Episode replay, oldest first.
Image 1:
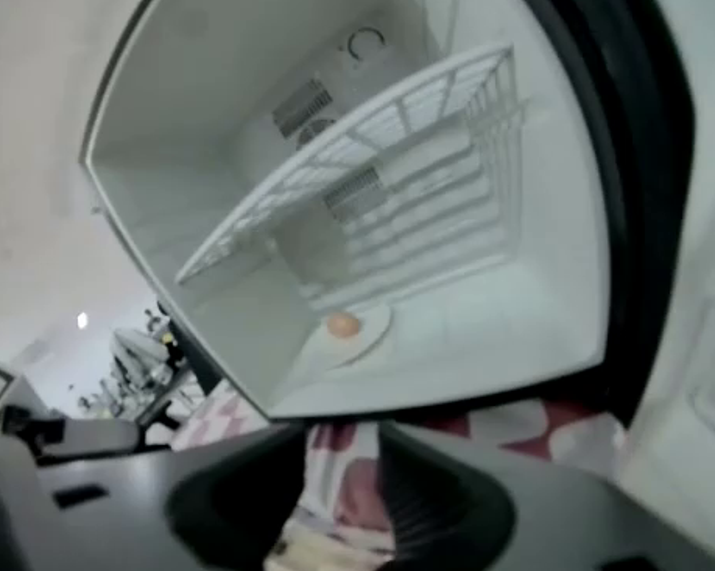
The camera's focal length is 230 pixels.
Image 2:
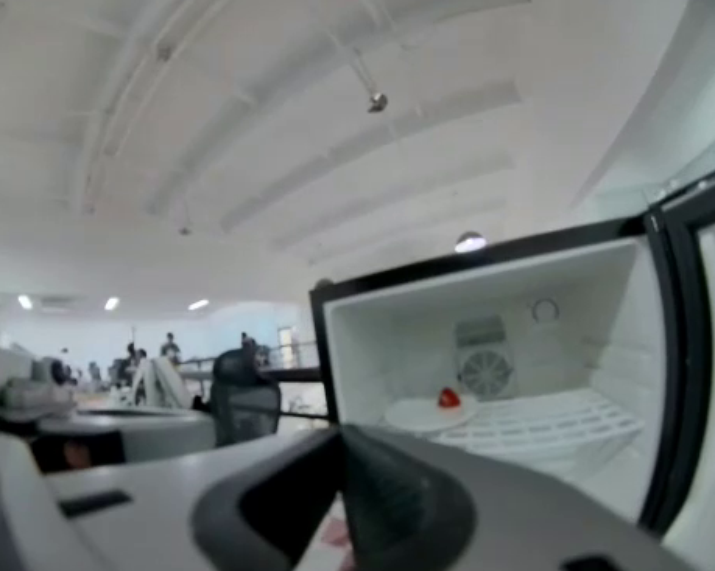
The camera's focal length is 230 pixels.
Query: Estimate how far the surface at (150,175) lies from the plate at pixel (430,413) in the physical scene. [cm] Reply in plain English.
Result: They're about 403.8 centimetres apart.
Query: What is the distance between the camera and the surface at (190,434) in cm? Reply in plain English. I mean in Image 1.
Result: 40.5 centimetres.
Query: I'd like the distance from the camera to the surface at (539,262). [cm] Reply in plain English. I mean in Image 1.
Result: The surface at (539,262) sits about 20.6 centimetres away.
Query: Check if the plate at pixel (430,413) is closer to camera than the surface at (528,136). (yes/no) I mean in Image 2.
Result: yes
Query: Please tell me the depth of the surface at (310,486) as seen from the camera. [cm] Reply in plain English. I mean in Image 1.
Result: I'd estimate 19.6 centimetres.
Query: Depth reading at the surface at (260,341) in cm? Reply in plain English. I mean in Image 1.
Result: Looks like 30.5 centimetres.
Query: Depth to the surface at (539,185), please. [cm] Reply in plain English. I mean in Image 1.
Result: Estimated at 14.9 centimetres.
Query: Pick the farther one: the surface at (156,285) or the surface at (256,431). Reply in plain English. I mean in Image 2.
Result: the surface at (156,285)
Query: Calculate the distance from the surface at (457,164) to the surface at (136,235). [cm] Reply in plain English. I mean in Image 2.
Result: They're about 521.7 centimetres apart.
